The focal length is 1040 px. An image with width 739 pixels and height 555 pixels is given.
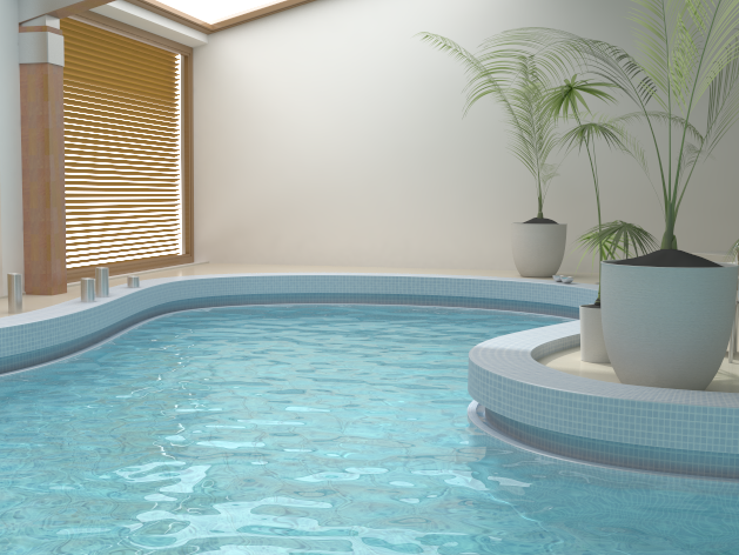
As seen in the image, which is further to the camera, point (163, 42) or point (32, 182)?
point (163, 42)

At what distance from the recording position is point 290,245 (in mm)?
14452

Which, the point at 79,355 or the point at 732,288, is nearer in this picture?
the point at 732,288

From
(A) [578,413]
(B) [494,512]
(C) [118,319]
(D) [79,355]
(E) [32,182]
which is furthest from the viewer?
(E) [32,182]

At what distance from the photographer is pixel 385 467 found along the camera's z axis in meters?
4.76

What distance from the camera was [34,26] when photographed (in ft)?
31.6

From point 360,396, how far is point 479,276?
215 inches

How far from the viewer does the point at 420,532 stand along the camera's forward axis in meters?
3.86

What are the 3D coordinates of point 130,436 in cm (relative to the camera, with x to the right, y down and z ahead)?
(-122, 82, 525)

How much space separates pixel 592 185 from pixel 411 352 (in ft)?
20.0

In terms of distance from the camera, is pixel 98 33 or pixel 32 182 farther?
pixel 98 33

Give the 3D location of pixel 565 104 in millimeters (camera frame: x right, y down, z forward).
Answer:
(1218, -1079, 6640)

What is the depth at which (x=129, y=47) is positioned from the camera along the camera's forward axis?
13203 millimetres

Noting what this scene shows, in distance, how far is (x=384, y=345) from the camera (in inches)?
341

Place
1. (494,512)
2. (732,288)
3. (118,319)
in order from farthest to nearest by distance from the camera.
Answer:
(118,319), (732,288), (494,512)

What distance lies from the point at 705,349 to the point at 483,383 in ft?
3.64

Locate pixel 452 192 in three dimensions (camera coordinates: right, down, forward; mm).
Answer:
(1094, -1123, 13928)

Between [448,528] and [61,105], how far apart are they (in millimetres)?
7322

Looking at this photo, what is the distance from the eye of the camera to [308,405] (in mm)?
6142

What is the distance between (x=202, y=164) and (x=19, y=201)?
5051 millimetres

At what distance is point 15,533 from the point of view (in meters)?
3.71

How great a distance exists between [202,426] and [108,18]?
7.79m

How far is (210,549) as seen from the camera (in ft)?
11.8
